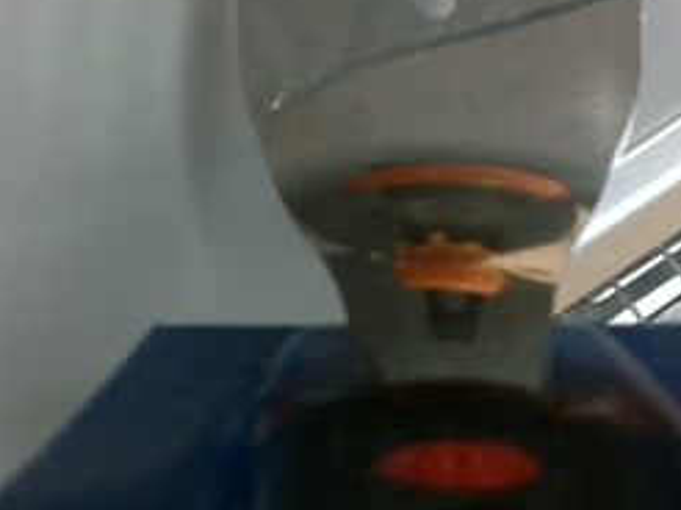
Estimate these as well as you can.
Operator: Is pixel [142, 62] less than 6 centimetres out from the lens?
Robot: no
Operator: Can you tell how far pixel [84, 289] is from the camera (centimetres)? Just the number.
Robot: 13.7
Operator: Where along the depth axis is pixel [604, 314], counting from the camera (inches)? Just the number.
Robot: 10.2
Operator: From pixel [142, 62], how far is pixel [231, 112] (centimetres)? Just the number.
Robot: 1.8
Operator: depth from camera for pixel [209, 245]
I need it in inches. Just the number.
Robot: 5.4
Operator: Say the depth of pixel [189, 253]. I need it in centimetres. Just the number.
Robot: 13.7
